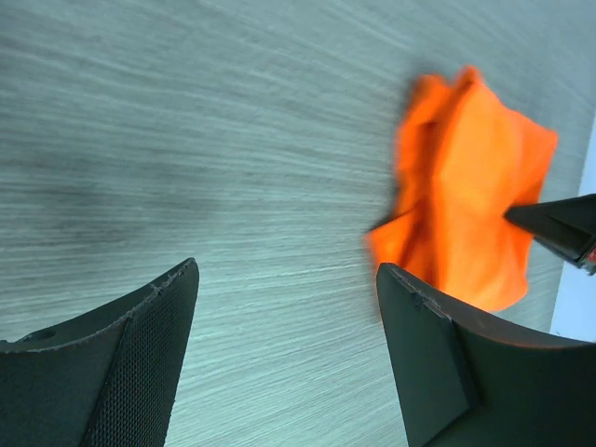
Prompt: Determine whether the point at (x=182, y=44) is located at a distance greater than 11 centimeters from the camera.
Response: yes

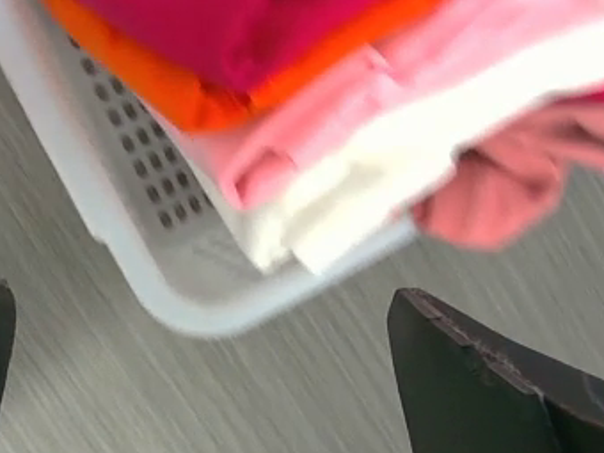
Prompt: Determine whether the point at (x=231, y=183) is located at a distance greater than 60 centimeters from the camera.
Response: no

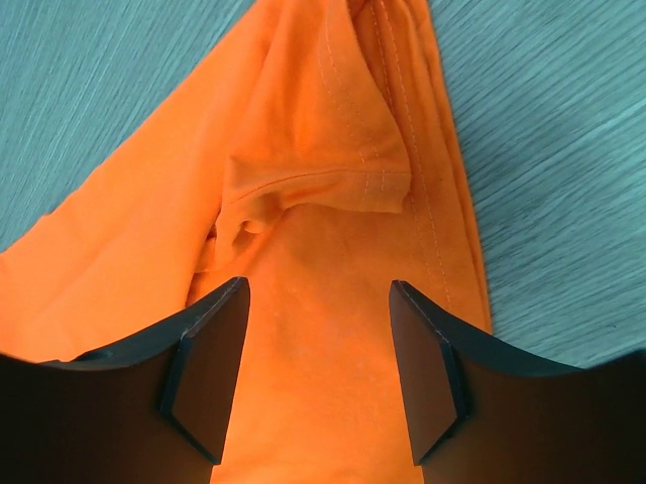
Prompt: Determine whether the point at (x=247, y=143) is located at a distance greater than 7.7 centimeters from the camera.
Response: yes

